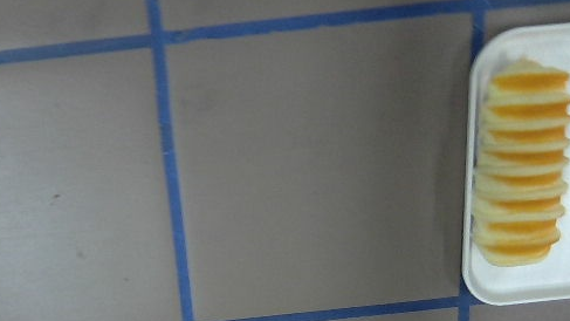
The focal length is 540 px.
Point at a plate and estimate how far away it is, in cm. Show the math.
Position in the image: (554, 46)
Edge pixels: (522, 28), (522, 302)
Size in the image = 302 - 28 = 274 px
Real size: about 22.1 cm
Distance = focal length * real size / size in the image = 540 * 22.1 / 274 = 43.6 cm
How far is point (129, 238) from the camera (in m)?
0.450
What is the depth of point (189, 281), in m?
0.462
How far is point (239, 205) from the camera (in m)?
0.443
